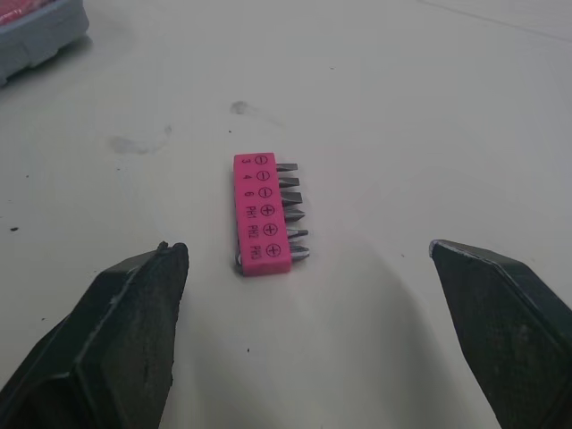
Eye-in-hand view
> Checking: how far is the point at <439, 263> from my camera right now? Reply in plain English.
Roughly 93 millimetres.
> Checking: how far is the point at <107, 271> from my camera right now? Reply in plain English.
Roughly 68 millimetres.
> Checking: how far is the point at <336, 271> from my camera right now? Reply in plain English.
Roughly 120 millimetres.
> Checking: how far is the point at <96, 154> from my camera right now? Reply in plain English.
Roughly 146 millimetres.
